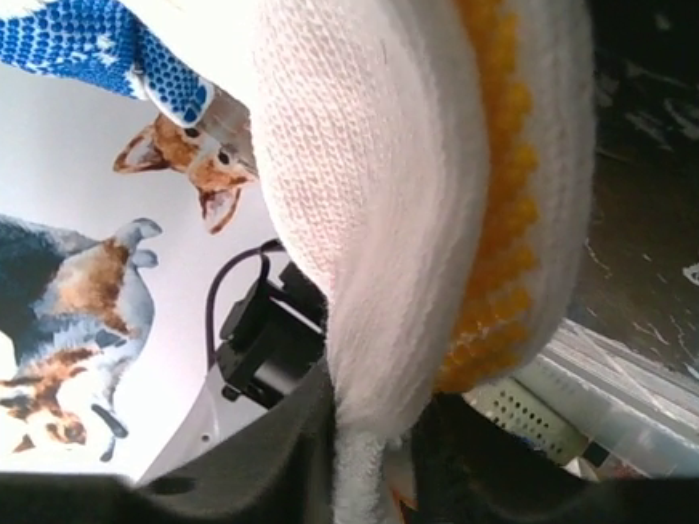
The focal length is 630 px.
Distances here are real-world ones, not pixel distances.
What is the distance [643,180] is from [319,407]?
0.064 m

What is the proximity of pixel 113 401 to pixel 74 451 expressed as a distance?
0.254ft

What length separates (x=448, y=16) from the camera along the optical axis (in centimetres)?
7.3

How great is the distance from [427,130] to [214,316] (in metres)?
0.758

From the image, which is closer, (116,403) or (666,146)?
(666,146)

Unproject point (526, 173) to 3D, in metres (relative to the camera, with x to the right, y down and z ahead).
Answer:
(0.023, -0.012, 0.081)

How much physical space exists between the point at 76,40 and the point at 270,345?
1.003 feet

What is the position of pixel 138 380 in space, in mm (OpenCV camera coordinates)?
(-264, 149, 799)

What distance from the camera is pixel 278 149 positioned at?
11.4cm

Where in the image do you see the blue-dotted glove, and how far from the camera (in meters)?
(84, 26), 0.193 meters

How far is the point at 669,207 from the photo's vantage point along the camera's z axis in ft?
0.298

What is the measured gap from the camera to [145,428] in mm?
815

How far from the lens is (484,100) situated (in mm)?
78

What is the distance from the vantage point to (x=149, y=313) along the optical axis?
0.786 m

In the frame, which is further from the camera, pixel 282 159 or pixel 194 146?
pixel 194 146

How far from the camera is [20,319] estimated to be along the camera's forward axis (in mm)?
737

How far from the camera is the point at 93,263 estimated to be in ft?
2.466

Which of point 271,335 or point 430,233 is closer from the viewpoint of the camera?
point 430,233
